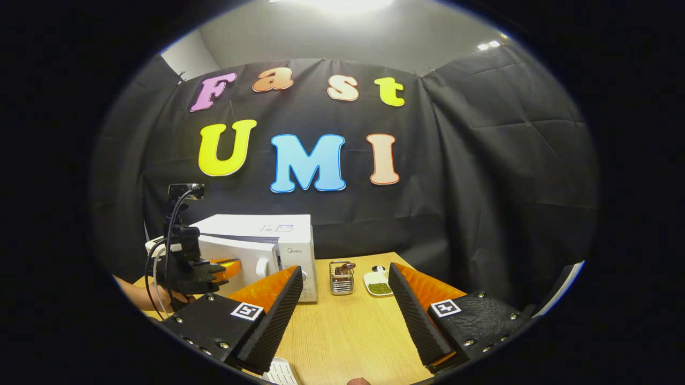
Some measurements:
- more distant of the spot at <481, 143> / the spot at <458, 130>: The spot at <458, 130>.
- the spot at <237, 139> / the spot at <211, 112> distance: 30.4 cm.
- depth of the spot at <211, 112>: 61.3 cm.
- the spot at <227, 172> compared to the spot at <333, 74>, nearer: The spot at <227, 172>.
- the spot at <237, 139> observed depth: 67.2 cm.
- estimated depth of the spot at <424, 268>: 80.0 cm.
